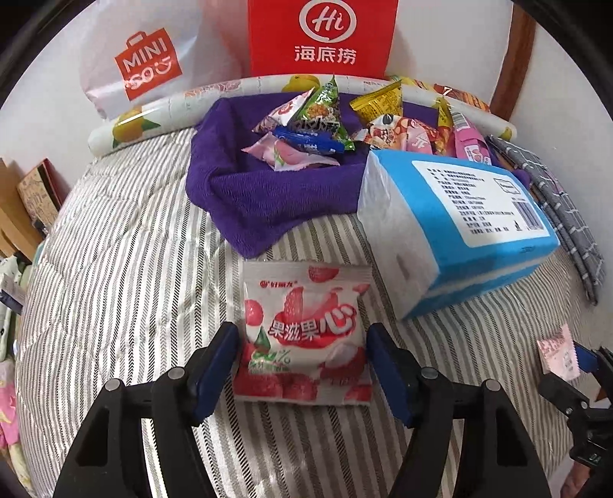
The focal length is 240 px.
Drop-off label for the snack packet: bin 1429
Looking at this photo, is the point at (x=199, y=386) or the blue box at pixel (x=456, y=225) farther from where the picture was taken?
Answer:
The blue box at pixel (x=456, y=225).
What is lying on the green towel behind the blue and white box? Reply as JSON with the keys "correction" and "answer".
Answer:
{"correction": "The towel is purple, not green, and it is beside the box.", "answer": "Several small, colourful wrapped snacks or sweets"}
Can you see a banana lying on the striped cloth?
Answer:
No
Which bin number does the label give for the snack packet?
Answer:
Bin 1429
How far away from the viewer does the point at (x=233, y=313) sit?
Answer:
12.7 cm.
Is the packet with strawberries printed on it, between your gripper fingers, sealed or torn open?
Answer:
Sealed
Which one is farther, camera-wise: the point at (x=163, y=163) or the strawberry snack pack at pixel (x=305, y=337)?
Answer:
The point at (x=163, y=163).
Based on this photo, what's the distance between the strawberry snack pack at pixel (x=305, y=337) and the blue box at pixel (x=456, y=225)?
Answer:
8.7 cm.
